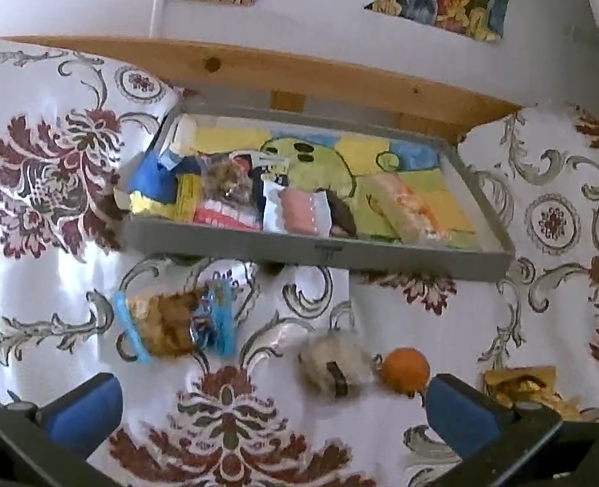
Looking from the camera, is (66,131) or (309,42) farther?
(309,42)

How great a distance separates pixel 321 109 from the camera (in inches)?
25.51

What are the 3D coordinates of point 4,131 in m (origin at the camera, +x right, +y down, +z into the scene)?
(-0.271, -0.107, 0.371)

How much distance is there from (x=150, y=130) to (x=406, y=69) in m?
0.419

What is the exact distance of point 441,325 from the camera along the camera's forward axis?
405mm

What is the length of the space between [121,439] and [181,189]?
0.261 meters

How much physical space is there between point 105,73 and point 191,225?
0.242 meters

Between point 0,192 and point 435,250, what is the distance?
375 mm

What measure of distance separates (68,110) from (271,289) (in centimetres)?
27.8

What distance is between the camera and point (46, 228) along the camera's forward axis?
35.5 cm

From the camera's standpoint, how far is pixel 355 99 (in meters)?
0.646

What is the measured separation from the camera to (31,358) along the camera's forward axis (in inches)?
10.71

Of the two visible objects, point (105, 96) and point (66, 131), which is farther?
point (105, 96)

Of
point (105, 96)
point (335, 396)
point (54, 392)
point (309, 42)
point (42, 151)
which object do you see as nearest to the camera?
point (54, 392)

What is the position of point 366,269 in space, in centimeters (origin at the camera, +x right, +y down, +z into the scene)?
(6.0, 2.3, 42.3)

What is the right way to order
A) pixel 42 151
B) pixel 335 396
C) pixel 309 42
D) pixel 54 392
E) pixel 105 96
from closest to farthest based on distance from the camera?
pixel 54 392 < pixel 335 396 < pixel 42 151 < pixel 105 96 < pixel 309 42

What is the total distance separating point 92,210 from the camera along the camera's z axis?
39.3cm

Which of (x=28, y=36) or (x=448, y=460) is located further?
(x=28, y=36)

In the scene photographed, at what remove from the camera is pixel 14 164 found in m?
0.358

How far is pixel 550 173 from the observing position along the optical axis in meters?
0.514

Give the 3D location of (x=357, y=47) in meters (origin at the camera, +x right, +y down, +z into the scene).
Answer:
(0.091, -0.297, 0.677)

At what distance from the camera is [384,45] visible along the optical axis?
68.0 cm

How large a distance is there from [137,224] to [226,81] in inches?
12.24
